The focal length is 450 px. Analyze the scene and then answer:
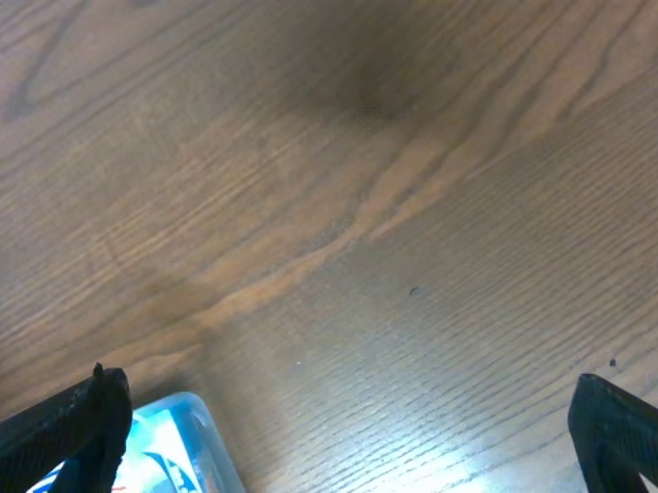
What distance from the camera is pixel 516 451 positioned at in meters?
0.27

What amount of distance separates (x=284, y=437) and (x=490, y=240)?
0.625ft

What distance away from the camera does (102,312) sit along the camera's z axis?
1.120 feet

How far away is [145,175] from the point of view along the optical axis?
0.34 meters

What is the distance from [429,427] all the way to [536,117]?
210 millimetres

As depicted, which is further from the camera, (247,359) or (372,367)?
(247,359)

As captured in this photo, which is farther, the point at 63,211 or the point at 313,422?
the point at 63,211

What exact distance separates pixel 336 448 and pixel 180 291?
155 mm

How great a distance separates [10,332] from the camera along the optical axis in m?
0.36

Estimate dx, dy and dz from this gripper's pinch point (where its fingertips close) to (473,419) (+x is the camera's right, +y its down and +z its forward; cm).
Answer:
(8.7, 7.5, 18.2)

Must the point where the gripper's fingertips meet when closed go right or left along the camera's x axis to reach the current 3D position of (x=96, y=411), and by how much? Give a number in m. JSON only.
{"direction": "left", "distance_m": 0.048}

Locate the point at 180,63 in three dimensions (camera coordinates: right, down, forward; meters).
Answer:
(-0.111, -0.137, 0.336)

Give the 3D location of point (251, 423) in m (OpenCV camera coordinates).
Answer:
(-0.053, 0.123, 0.310)

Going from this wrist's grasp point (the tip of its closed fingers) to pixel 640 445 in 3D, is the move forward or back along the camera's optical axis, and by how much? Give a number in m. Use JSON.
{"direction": "back", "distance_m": 0.024}

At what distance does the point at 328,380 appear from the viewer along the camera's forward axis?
29.9 centimetres

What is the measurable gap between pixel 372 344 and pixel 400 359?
21 millimetres

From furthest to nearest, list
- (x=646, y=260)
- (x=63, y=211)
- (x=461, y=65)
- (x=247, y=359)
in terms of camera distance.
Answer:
1. (x=63, y=211)
2. (x=247, y=359)
3. (x=461, y=65)
4. (x=646, y=260)

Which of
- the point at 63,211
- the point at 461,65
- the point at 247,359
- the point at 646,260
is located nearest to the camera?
the point at 646,260

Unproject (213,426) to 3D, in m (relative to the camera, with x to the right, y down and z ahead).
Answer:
(-0.079, 0.123, 0.308)

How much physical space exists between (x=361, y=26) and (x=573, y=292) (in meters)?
0.23

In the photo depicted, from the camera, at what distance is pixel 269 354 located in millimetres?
310

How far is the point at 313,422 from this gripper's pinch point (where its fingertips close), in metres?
0.22

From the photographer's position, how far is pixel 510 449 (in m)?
0.27

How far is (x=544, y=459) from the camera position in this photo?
266 millimetres

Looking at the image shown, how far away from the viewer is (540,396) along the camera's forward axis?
26.8 cm

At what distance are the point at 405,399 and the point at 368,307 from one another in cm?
6.4

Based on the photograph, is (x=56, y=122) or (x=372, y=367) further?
(x=56, y=122)
